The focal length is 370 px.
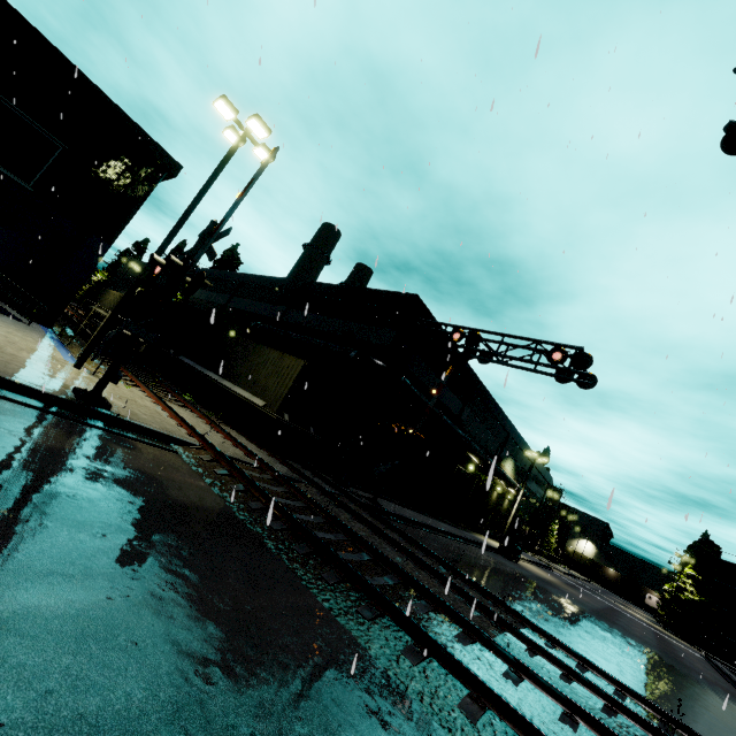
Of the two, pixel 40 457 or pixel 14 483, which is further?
pixel 40 457

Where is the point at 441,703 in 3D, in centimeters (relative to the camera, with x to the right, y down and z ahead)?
(85, 388, 426)

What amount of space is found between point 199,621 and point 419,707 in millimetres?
2656

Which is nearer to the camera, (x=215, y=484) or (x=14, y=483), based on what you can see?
(x=14, y=483)

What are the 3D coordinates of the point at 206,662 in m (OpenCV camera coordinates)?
(-1.40, 2.55, 3.18)

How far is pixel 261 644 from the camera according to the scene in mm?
3793

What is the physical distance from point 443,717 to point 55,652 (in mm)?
3880

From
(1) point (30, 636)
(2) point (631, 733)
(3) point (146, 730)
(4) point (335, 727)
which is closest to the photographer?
(3) point (146, 730)

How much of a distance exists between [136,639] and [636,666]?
18060 millimetres

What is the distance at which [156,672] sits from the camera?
2.84 m

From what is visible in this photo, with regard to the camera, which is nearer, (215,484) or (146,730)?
(146,730)

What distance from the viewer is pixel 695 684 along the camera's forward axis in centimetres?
1669

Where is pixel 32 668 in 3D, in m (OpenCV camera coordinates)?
(-2.17, 1.95, 2.39)

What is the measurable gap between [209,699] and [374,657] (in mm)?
2426

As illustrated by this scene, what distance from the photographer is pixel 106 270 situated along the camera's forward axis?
6800 cm

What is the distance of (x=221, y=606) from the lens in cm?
405

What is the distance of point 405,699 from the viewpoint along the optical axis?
4164mm

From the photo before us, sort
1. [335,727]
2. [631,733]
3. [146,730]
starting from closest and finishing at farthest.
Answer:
1. [146,730]
2. [335,727]
3. [631,733]

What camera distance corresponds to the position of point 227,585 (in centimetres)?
452

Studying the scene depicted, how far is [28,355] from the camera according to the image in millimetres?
9508

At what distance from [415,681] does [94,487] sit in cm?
497

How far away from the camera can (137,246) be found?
236ft

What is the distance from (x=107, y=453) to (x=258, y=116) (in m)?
11.3
